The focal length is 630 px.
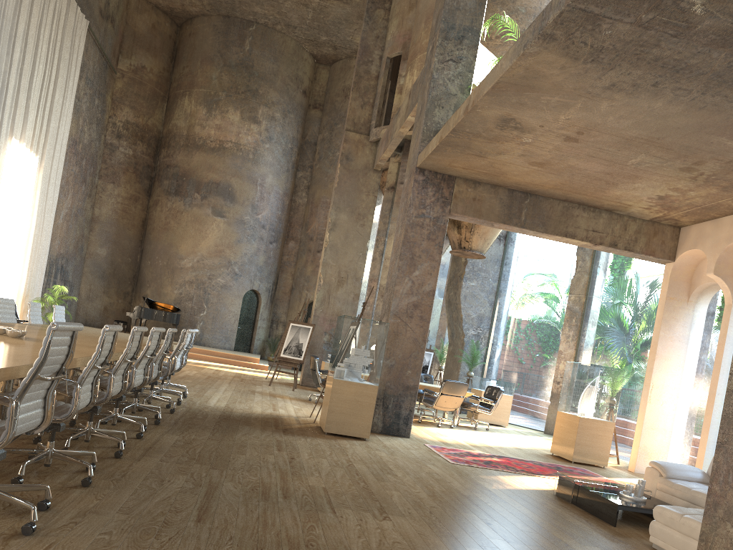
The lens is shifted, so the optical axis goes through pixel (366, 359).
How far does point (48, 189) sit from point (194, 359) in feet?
19.5

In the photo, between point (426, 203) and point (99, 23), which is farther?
point (99, 23)

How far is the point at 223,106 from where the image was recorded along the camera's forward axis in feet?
70.4

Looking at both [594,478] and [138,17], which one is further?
[138,17]

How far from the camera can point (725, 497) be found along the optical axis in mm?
2475

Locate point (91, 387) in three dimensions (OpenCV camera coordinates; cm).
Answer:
(-186, 19, 427)

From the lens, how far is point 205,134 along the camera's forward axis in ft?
70.5

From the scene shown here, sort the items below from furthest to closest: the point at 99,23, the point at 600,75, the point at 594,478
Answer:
the point at 99,23, the point at 594,478, the point at 600,75

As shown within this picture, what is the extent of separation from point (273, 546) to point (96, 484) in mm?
1363

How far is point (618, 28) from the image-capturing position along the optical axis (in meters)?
4.72

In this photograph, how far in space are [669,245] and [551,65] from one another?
17.3ft

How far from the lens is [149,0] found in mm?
21290

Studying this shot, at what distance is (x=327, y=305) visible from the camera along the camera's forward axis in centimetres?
1583

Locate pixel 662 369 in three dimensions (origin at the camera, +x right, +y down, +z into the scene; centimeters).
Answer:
(461, 15, 980)

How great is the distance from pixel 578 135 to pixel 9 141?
1244 centimetres

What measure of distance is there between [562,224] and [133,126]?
1753 cm

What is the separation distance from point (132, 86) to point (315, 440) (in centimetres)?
1887

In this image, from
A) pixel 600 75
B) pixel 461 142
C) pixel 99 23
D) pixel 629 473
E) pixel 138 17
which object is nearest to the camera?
pixel 600 75

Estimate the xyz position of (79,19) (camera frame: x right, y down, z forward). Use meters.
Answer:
(-7.56, -8.95, 16.54)

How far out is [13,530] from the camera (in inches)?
119

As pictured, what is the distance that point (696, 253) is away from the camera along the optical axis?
947 cm

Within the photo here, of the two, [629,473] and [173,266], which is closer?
[629,473]

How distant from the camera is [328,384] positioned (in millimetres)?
8370
